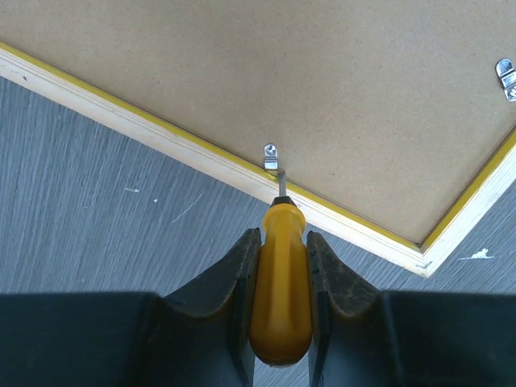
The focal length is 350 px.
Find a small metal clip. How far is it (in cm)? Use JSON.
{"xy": [269, 148], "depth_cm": 21.1}
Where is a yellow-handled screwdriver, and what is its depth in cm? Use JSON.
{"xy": [281, 312], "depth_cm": 9.8}
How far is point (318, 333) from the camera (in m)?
0.082
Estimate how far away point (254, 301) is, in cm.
10.6
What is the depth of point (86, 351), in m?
0.030
